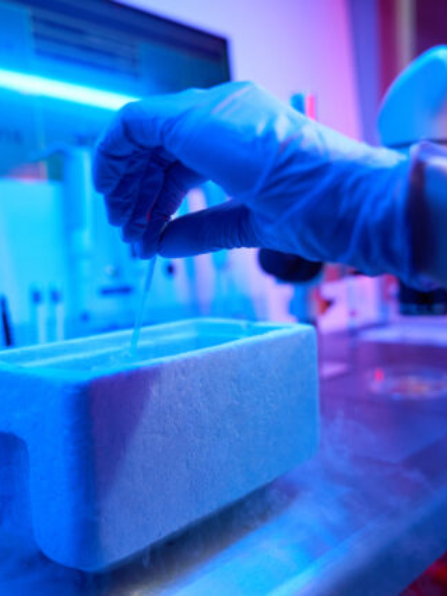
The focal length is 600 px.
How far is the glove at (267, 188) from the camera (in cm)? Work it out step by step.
Edge pixels: (93, 161), (408, 188)
Actual size ≈ 19.0 cm
Size in pixels = √((408 − 93)² + (188 − 161)²) = 316 px
Depth = focal length × actual size / size in pixels = 600 × 19.0 / 316 = 36.1 cm
